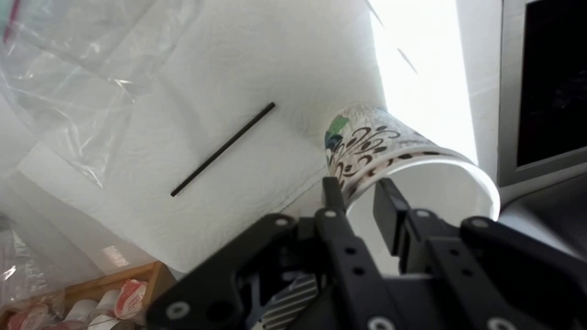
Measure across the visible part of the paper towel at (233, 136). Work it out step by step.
Real size ~ 15.6 cm
Endpoints: (169, 59), (289, 202)
Apparent size = sqrt((289 - 169)**2 + (202 - 59)**2) = 187 px
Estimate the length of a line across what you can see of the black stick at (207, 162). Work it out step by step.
Real size ~ 12.0 cm
Endpoints: (171, 195), (274, 103)
Apparent size = sqrt((274 - 171)**2 + (195 - 103)**2) = 138 px
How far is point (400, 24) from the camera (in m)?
0.246
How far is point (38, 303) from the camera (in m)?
0.328
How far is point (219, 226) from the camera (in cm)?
31.9
